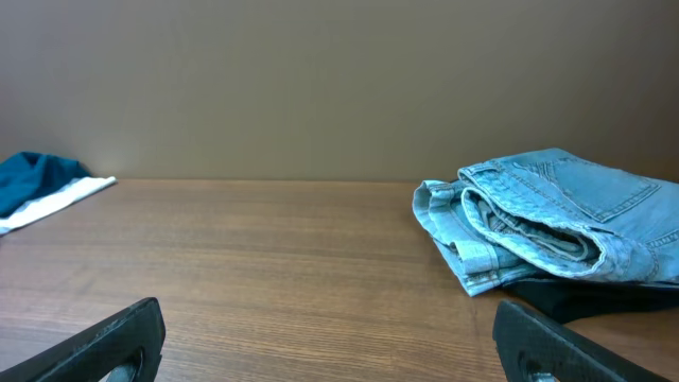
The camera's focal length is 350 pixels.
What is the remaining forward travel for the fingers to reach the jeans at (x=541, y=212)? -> Roughly 24.4 centimetres ahead of the tips.
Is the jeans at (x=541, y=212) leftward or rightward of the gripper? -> Hmm, right.
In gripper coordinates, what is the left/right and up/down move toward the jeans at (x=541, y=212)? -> Shift 21.2 centimetres to the right and 9.8 centimetres down.
